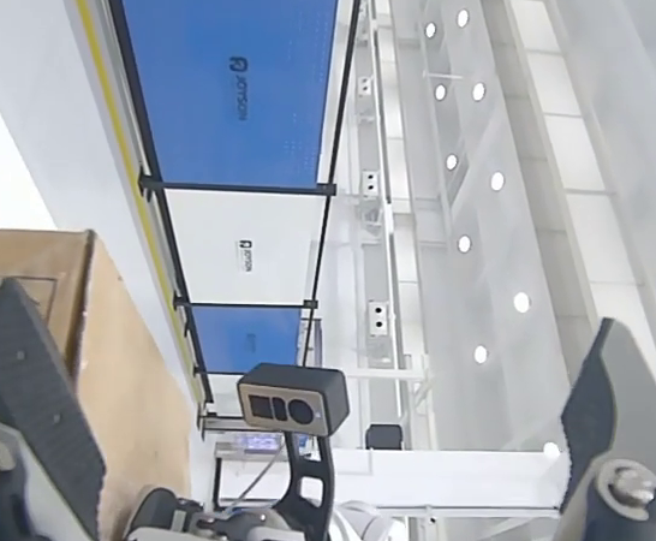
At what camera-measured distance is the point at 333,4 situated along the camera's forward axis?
2468 millimetres

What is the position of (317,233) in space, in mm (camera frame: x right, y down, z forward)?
(-60, -234, 3713)

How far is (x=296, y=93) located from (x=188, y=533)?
2737mm

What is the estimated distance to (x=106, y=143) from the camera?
267.2cm

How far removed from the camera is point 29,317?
96 mm

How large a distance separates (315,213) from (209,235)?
0.708 m

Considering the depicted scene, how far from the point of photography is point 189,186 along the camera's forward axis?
3325 millimetres

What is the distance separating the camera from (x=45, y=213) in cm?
56.9

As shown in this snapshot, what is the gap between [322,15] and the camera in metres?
2.502

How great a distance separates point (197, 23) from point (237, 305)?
229.9 centimetres

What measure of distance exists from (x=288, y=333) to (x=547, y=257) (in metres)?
2.740

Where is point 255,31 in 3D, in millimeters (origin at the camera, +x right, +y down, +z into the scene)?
(-319, -1053, 2561)

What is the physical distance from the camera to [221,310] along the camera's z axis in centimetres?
442.6

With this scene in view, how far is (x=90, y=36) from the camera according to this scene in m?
2.376

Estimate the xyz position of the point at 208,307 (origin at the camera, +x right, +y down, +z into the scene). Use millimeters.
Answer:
(-911, 282, 4397)

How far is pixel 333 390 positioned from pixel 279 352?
468.4 centimetres

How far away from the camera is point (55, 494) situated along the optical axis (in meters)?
0.079
